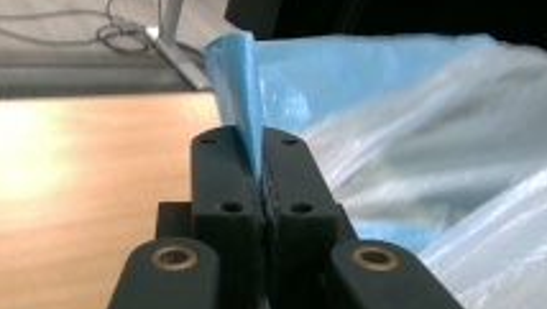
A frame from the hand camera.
### Work out how far the spot at pixel (333, 16) is from the camera's viewpoint. [millimeters] A rough figure will do.
1806

### Which one is farther, camera-wise: the spot at pixel (85, 231) or the spot at pixel (302, 271)?
spot at pixel (85, 231)

### camera to the spot at pixel (123, 116) distance pls
[millimeters] A rough figure will do.
501

### Quick one: depth of the spot at pixel (192, 300)? [millimeters] A rough figure will do.
66

### I'm trying to figure out if the spot at pixel (341, 24) or the spot at pixel (238, 151) is closer to the camera. Which?
spot at pixel (238, 151)

